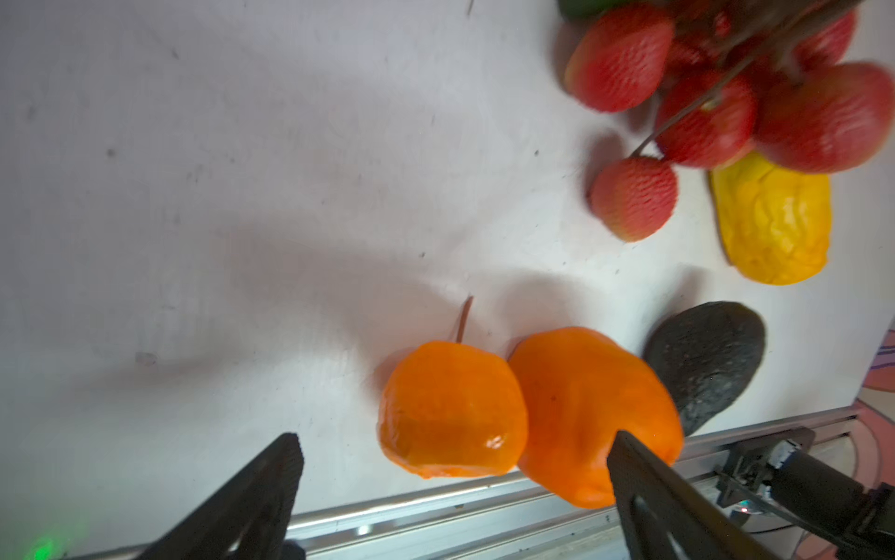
After a vertical cut through the gripper's center, which piece, right or left, should I keep to get rid of the strawberry at (616, 63)?
Left

If pixels are streamed from the bottom row upward, does the orange at (592, 389) arrive after the strawberry at (616, 63)?
No

Is the claim 'the strawberry at (616, 63) is not on the right side of the photo' correct?
No

A crop window starts centred on the image; to move it farther from the orange at (592, 389), should it slide left or right?
Left

